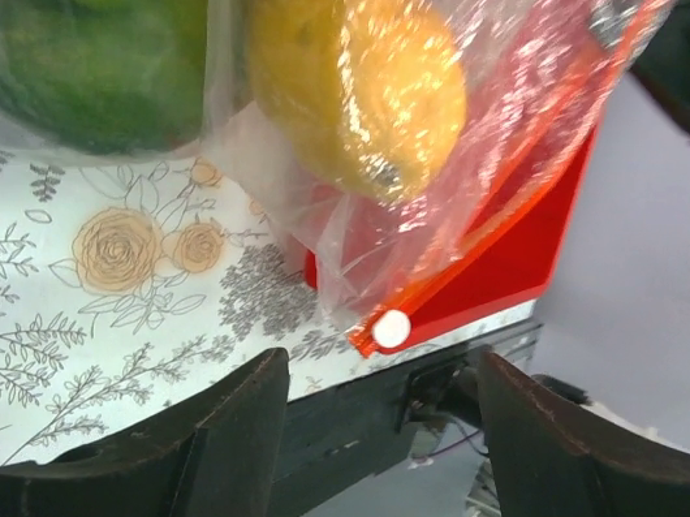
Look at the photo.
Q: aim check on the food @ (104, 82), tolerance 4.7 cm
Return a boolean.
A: false
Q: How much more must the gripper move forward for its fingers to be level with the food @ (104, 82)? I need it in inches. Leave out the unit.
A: 2.0
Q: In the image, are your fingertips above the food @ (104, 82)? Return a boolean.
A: false
